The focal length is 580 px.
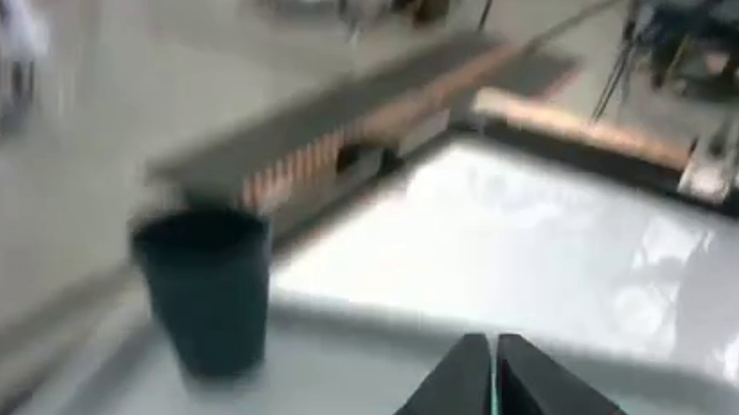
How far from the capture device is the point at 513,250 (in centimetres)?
55.8

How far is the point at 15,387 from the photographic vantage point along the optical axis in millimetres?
396

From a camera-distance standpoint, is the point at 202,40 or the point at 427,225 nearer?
the point at 427,225

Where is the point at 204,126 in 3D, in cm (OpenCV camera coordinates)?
(-77.2, -37.7, 291.3)

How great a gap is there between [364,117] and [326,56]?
1044 mm

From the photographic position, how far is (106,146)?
2.73 metres

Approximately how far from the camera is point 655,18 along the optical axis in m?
1.01

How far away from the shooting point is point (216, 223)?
1.299 ft

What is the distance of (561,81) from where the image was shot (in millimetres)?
3477

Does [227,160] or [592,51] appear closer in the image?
[227,160]

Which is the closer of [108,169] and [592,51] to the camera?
[108,169]

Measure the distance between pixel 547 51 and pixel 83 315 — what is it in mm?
3363

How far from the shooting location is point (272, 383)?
404 millimetres

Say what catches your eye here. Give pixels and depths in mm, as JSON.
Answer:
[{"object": "cup", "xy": [205, 290], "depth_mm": 342}]

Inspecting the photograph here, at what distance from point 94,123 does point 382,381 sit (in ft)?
9.46

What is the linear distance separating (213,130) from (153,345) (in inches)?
101.38

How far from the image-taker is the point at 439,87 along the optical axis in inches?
135.20

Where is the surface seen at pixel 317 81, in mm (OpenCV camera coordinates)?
(-291, -726, 3522)
